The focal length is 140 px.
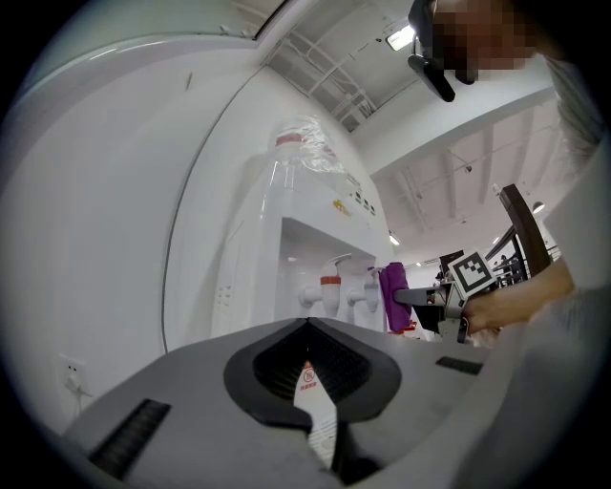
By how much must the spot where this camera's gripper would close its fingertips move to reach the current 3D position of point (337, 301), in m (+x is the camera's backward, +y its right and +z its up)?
(-0.047, 0.028, -0.011)

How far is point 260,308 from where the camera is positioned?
12.2 centimetres

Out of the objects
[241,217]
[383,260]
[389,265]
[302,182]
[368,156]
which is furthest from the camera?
[368,156]

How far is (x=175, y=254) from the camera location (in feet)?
0.923

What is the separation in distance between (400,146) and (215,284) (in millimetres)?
2256

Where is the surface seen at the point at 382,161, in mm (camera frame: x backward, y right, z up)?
(-1611, 1009, 1094)

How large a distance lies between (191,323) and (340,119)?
296.2 cm

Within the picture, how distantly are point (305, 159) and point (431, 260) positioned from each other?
301.04 inches

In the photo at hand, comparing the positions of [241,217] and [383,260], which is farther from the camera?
[383,260]

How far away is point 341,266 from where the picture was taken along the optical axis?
263mm

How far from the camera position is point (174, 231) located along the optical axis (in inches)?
11.45

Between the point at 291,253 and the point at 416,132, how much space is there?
224.5 centimetres

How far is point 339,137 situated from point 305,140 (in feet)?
5.243

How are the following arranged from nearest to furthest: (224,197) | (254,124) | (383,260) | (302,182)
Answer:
(302,182)
(224,197)
(254,124)
(383,260)

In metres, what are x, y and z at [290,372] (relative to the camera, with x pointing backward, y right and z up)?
(-0.075, -0.010, -0.083)

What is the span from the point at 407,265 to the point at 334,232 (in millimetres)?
7907

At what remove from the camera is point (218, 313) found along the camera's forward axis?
24.0 centimetres

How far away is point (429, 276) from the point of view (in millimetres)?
5409

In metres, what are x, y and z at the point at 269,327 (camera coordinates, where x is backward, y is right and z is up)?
(-0.091, -0.025, -0.058)

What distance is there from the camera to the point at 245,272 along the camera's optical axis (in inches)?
5.78

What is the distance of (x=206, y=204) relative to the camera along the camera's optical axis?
1.192 ft

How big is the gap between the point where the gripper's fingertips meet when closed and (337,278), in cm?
6.4

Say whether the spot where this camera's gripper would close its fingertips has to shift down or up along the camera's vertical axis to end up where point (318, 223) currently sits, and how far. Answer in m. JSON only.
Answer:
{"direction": "up", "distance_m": 0.084}

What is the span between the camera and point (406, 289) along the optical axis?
0.800ft

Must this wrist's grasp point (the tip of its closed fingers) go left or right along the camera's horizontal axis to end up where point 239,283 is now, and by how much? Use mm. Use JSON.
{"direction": "left", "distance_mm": 87}

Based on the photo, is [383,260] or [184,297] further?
[383,260]
